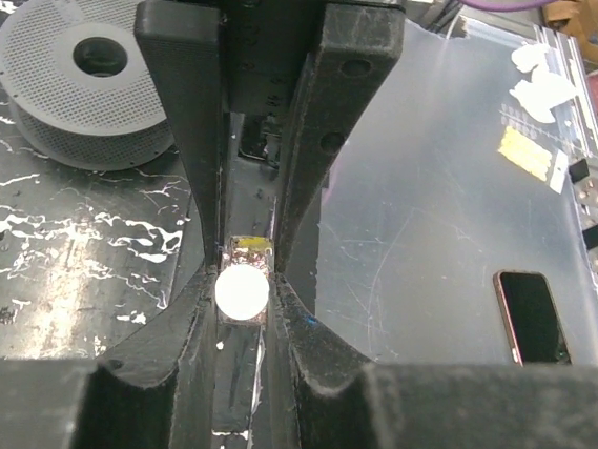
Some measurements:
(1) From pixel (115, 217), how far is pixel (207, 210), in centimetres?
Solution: 31.9 centimetres
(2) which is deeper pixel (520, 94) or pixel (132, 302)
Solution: Pixel (520, 94)
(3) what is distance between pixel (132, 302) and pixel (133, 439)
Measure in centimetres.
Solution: 40.8 centimetres
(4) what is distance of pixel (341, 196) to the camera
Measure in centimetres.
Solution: 55.9 centimetres
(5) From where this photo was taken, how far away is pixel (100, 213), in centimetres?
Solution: 44.6 centimetres
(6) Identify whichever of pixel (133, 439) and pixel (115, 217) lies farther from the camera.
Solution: Pixel (115, 217)
